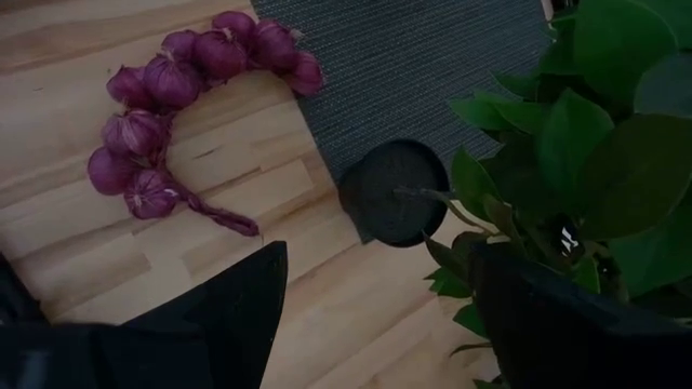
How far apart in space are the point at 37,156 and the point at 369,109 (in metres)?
0.36

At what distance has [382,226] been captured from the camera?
38.9cm

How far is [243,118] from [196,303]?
0.37 m

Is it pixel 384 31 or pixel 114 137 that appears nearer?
pixel 114 137

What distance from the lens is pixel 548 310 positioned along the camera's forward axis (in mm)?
69

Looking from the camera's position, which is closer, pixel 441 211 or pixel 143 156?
pixel 143 156

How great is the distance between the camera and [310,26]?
0.43 metres

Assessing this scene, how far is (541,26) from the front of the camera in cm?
59.7

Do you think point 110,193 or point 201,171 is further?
point 201,171

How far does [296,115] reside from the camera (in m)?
0.43

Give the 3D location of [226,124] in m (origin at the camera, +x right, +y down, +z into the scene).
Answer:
(-0.140, -0.084, 0.401)

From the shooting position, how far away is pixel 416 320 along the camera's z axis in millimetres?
520

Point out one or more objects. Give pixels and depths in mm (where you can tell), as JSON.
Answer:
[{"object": "plant pot", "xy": [395, 193], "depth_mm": 394}, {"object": "red onion string", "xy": [162, 97]}]

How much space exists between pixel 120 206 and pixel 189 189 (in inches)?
2.72

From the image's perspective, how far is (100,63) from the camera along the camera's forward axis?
350 millimetres

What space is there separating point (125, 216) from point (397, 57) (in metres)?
0.39

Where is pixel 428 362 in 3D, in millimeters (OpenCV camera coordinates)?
(123, 253, 534)

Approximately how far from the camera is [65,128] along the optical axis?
34.2 cm
